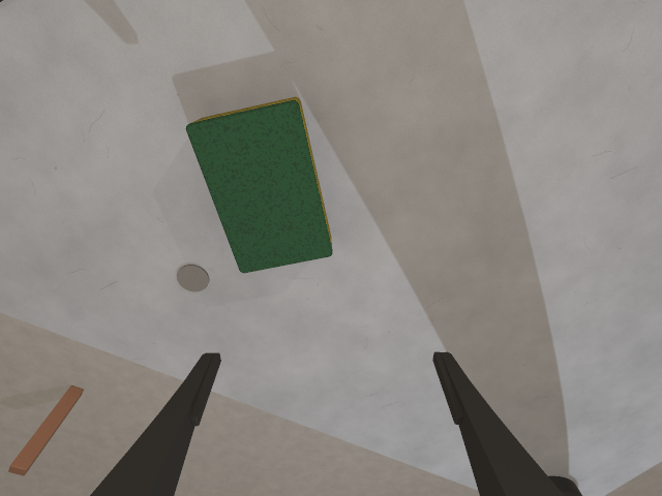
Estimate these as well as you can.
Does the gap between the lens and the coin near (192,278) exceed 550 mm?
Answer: nope
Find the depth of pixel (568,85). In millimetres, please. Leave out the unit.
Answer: 219
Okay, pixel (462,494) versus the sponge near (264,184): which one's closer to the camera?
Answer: sponge near (264,184)
